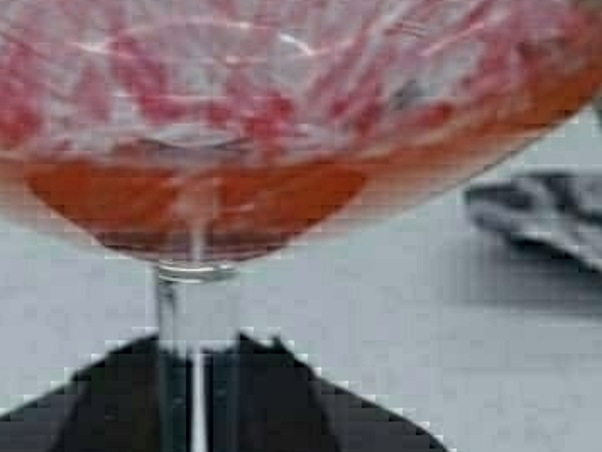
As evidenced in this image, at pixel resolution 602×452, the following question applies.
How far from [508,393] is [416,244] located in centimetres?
7.8

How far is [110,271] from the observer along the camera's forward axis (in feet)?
1.074

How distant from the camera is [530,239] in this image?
1.130ft

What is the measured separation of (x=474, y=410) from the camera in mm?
268

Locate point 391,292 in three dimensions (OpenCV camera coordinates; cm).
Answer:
(2.5, 1.8, 31.6)

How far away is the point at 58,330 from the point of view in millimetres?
298

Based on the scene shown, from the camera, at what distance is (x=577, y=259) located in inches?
13.21

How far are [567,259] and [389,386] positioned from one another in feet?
0.282

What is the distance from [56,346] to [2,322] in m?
0.021

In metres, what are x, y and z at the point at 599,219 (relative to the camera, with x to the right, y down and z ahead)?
(0.092, -0.002, 0.357)

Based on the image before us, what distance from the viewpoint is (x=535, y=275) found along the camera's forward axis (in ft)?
1.069

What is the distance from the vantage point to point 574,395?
273mm

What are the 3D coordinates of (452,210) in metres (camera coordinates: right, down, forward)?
(0.048, -0.005, 0.362)

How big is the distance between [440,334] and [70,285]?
0.105 meters

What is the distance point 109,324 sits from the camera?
0.302 m

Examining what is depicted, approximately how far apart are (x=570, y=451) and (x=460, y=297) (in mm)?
69

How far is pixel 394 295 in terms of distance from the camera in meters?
0.316
